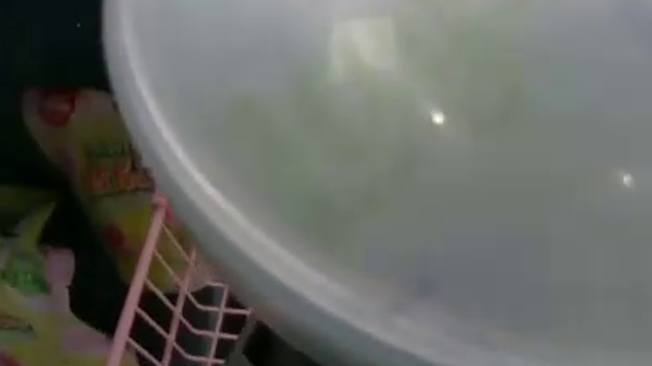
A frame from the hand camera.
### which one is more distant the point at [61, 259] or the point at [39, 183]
The point at [39, 183]

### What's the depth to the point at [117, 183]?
Around 509 millimeters

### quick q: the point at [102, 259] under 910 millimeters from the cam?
Yes

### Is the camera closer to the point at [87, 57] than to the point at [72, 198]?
Yes

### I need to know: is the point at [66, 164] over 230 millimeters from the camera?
Yes

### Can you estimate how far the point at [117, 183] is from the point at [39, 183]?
Around 206 millimeters

